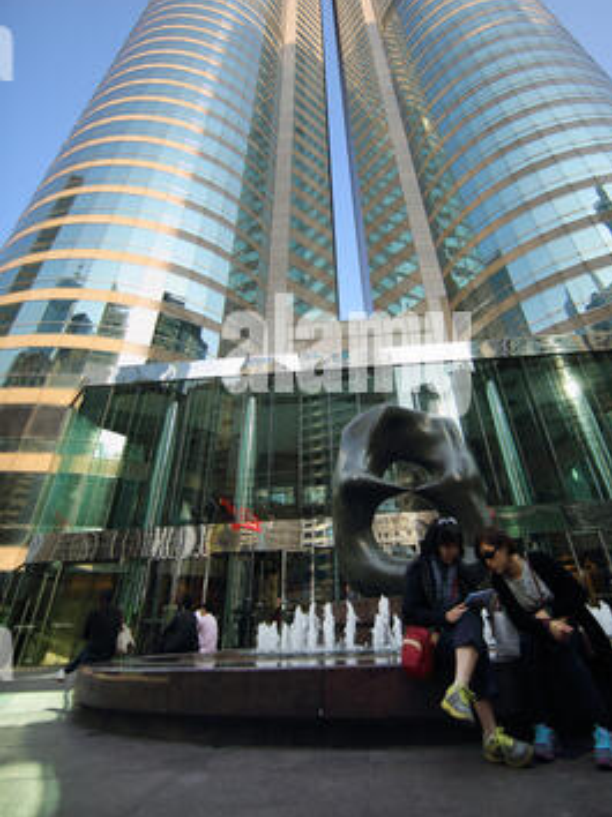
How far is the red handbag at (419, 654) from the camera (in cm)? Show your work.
Opposite edges: (420, 627), (415, 677)
True span ≈ 33.5 cm
Apparent span = √((420 − 415)² + (677 − 627)²) = 50 px
Focal length ≈ 450 px
Distance = focal length × true span ÷ apparent span = 450 × 33.5 ÷ 50 = 301.5 cm
